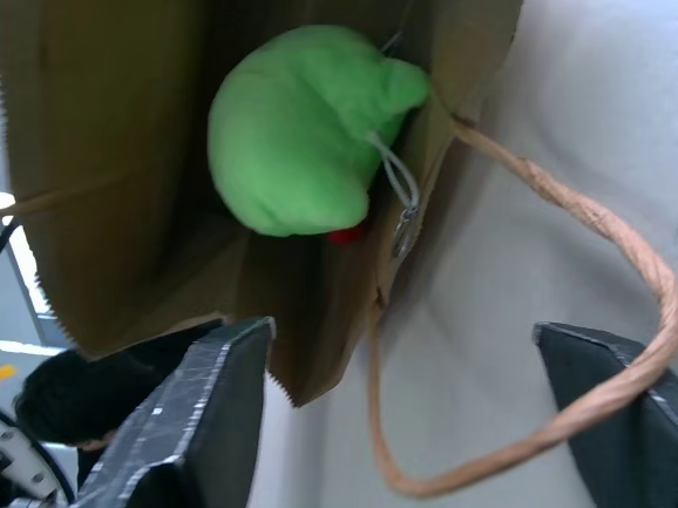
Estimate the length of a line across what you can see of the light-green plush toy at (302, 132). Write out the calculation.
Physical size ≈ 8.1 cm
Endpoints: (253, 229), (354, 32)
Size in pixels = √((354 − 253)² + (229 − 32)²) = 221 px
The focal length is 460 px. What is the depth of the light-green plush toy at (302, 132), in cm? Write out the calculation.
Depth = focal length × physical size / size in pixels = 460 × 8.1 / 221 = 16.9 cm
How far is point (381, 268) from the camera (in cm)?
15.3
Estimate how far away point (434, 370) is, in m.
0.160
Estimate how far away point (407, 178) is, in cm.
15.0
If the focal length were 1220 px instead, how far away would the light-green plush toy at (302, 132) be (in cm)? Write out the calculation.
Depth = focal length × physical size / size in pixels = 1220 × 8.1 / 221 = 44.7 cm
